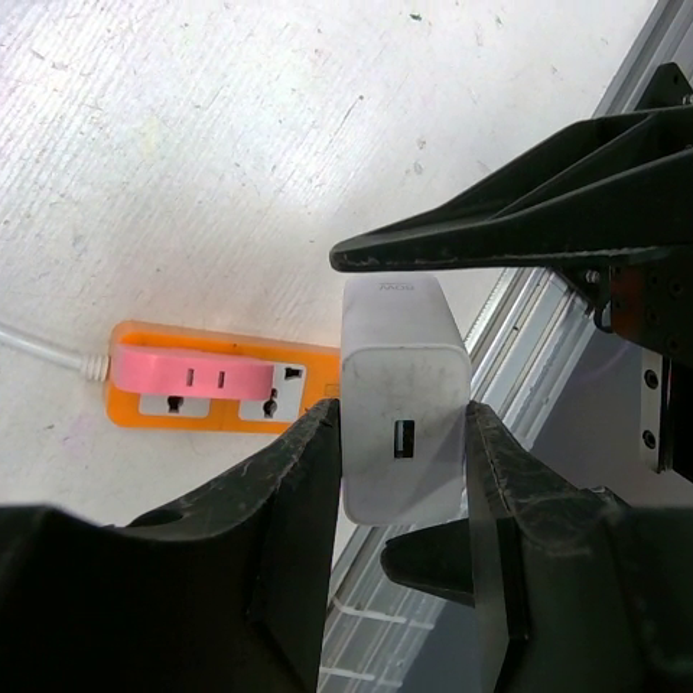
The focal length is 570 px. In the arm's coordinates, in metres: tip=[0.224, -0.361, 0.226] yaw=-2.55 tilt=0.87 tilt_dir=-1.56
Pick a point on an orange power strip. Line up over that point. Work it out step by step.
Orange power strip: pixel (303, 367)
Going straight down, the gripper lands at: (406, 415)
Gap right in the picture ≈ 0.038 m (measured parallel to the ground, though from here the point appears left of the landing spot)
Gap up in the picture ≈ -0.026 m (measured parallel to the ground, though from here the point appears above the landing spot)
Picture right, in the arm's axes = (cos(yaw), sin(yaw)) = (cos(-2.55), sin(-2.55)) = (-0.830, -0.558)
Picture up, in the arm's axes = (-sin(yaw), cos(yaw)) = (0.558, -0.830)
Move = gap right * picture right + gap up * picture up = 0.038 * (-0.830, -0.558) + (-0.026) * (0.558, -0.830) = (-0.046, 0.000) m
Target = tip + move = (0.224, -0.361) + (-0.046, 0.000) = (0.178, -0.361) m
Distance to move = sqrt((-0.046)^2 + 0.000^2) = 0.046 m
Lined up to begin with (within 0.02 m)? 0.046 >= 0.02, so no
